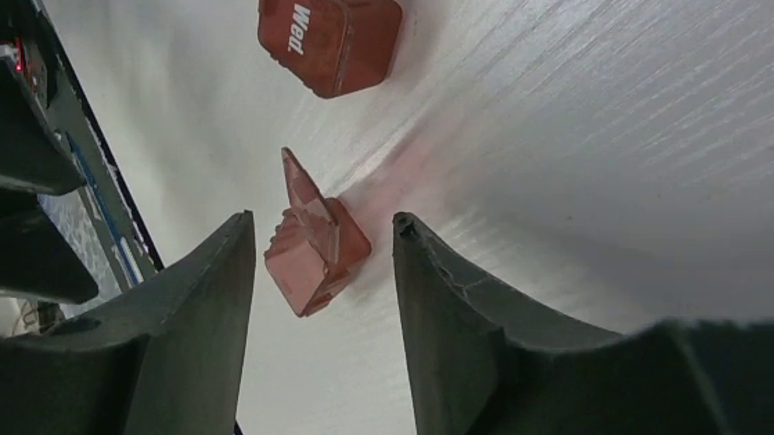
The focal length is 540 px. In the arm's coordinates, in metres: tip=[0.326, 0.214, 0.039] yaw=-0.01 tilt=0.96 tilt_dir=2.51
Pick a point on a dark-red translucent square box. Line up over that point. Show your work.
Dark-red translucent square box: pixel (328, 28)
Spot straight below the gripper: (328, 220)
Gap right in the picture ≈ -0.008 m
Gap up in the picture ≈ 0.051 m
Picture right, in the arm's axes = (cos(yaw), sin(yaw)) = (cos(-0.01), sin(-0.01)) = (1.000, -0.010)
Picture up, in the arm's axes = (-sin(yaw), cos(yaw)) = (0.010, 1.000)
Move = gap right × picture right + gap up × picture up = -0.008 × (1.000, -0.010) + 0.051 × (0.010, 1.000) = (-0.007, 0.051) m
Goal = tip + move = (0.326, 0.214) + (-0.007, 0.051) = (0.319, 0.265) m
Distance to move = √((-0.007)² + 0.051²) = 0.051 m
Lined up to begin with (within 0.02 m)? 0.051 ≥ 0.02, so no
